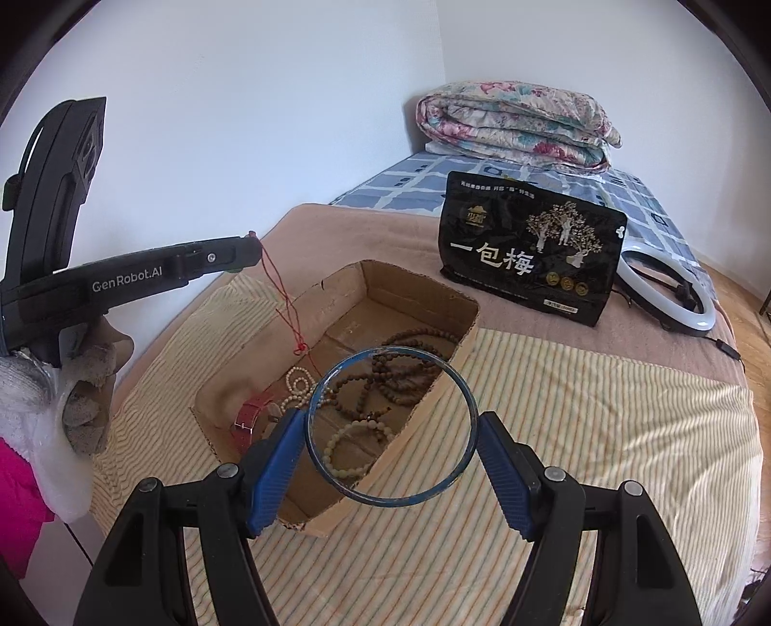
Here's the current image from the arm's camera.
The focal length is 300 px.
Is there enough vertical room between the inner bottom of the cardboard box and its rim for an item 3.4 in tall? no
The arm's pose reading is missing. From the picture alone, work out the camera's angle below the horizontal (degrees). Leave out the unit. 44
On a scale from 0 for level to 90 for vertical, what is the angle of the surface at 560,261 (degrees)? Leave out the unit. 60
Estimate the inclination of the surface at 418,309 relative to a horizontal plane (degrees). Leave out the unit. 74
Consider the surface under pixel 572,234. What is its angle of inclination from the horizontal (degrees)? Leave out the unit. 79
